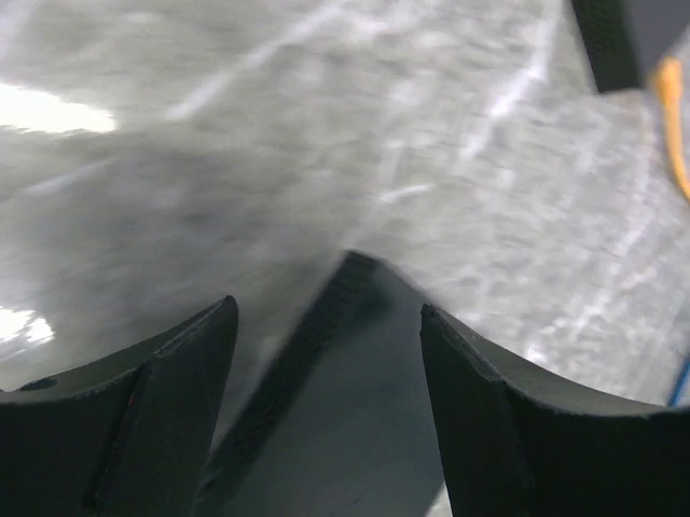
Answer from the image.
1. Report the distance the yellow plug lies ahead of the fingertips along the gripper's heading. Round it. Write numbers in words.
fifteen centimetres
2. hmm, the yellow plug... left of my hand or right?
right
